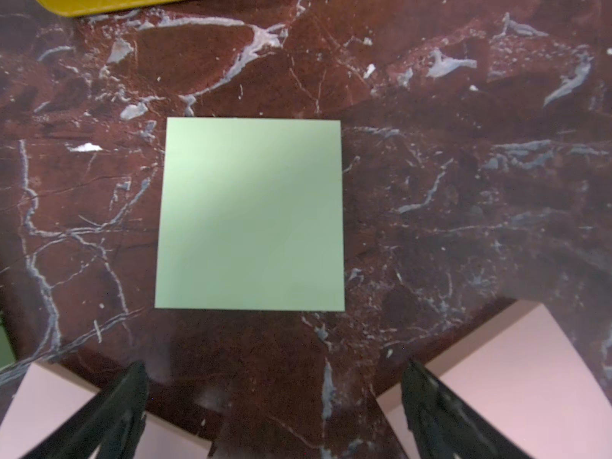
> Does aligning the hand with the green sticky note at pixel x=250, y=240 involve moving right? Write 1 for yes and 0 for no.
0
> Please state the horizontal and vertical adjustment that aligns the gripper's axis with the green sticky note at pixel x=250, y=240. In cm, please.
It's 1.1 cm left and 3.1 cm up.
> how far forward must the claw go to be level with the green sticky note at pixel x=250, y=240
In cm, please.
About 3.7 cm along the axis.
